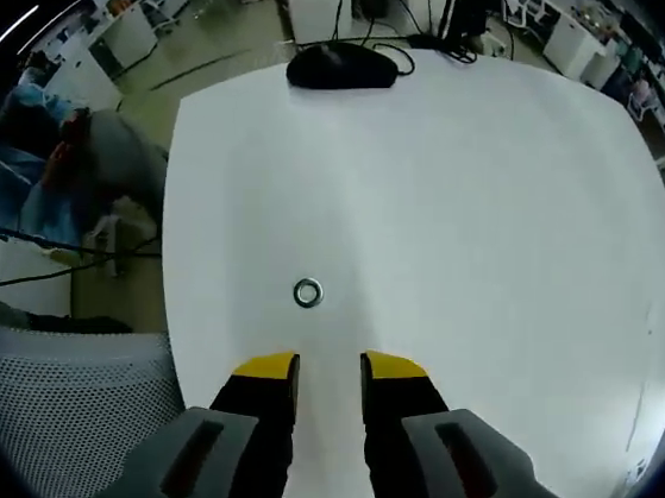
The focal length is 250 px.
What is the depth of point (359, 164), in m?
0.192
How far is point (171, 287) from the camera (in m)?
0.176
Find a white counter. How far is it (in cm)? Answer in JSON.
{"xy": [490, 196], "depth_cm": 17.4}
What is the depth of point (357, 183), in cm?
18.7
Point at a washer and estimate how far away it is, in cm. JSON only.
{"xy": [307, 292], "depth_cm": 16.6}
